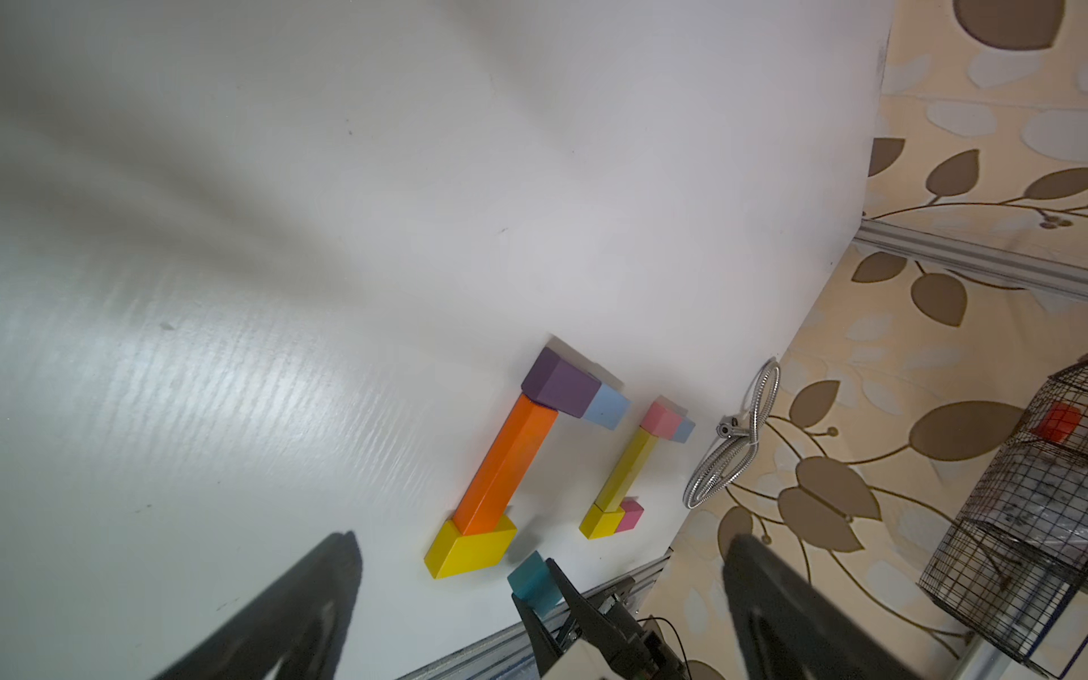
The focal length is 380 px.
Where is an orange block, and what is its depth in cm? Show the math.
Location: (527, 426)
Endpoints: (467, 535), (539, 405)
Size in the image = √((539 − 467)² + (535 − 405)²) = 149 px
Actual size ≈ 9.0 cm
Depth = focal length × actual size ÷ size in the image = 380 × 9.0 ÷ 149 = 23.0 cm
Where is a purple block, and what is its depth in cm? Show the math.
Location: (557, 386)
Endpoints: (548, 406), (573, 366)
Size in the image = √((573 − 548)² + (406 − 366)²) = 47 px
Actual size ≈ 2.8 cm
Depth = focal length × actual size ÷ size in the image = 380 × 2.8 ÷ 47 = 22.6 cm
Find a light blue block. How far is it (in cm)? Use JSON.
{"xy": [610, 404], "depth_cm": 29.2}
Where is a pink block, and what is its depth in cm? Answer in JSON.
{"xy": [632, 511], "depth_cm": 44.8}
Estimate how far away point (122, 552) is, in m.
0.129
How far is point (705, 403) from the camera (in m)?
0.510
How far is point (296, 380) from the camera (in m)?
0.144
